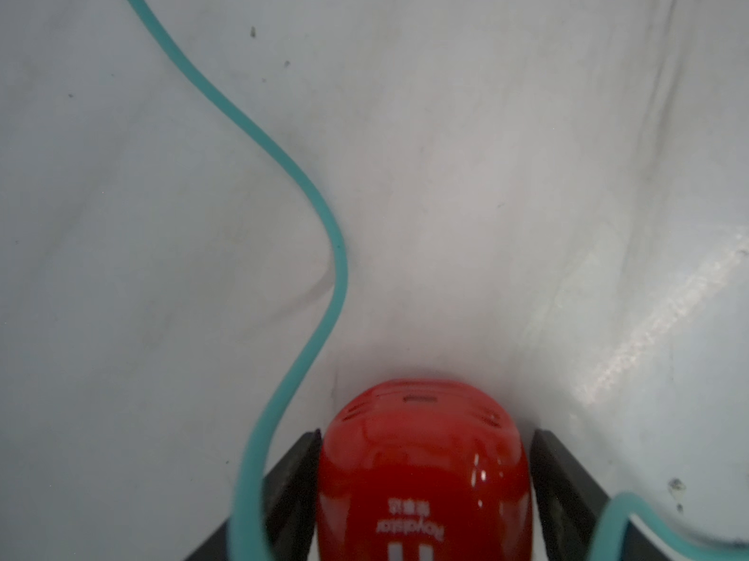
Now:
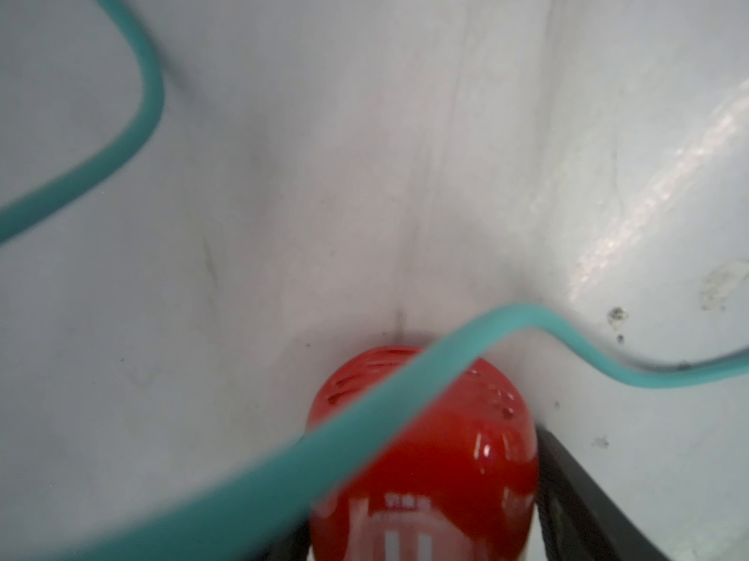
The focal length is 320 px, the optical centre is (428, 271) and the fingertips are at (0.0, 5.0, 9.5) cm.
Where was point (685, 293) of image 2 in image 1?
[734, 474]
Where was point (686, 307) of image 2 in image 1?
[736, 487]
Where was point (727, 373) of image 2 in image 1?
out of view
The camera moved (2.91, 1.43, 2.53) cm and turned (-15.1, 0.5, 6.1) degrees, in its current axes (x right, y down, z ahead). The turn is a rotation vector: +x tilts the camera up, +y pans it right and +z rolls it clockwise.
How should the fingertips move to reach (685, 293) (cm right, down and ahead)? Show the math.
Same point in image 1: (734, 474)
Lens distortion: small, but non-square pixels can throw off triangulation
Depth ≈ 7.6 cm
Right of the camera = (x - centre x) * depth / focal length = (685 - 428) * 7.6 / 320 = 6.1 cm
Down from the camera = (y - centre y) * depth / focal length = (293 - 271) * 7.6 / 320 = 0.5 cm
Offset = (right, down, depth) - fingertips = (6.1, 0.5, 7.6) - (0.0, 5.0, 9.5) = (6.1, -4.5, -1.9) cm
If I closed now, would that point be between the fingertips? no
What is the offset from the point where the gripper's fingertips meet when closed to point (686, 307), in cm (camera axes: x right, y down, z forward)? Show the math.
Same point in image 1: (736, 487)
Lens distortion: small, but non-square pixels can throw off triangulation
Depth ≈ 7.8 cm
Right of the camera = (x - centre x) * depth / focal length = (686 - 428) * 7.8 / 320 = 6.3 cm
Down from the camera = (y - centre y) * depth / focal length = (307 - 271) * 7.8 / 320 = 0.9 cm
Offset = (right, down, depth) - fingertips = (6.3, 0.9, 7.8) - (0.0, 5.0, 9.5) = (6.3, -4.1, -1.7) cm
If I closed now, would that point be between the fingertips? no
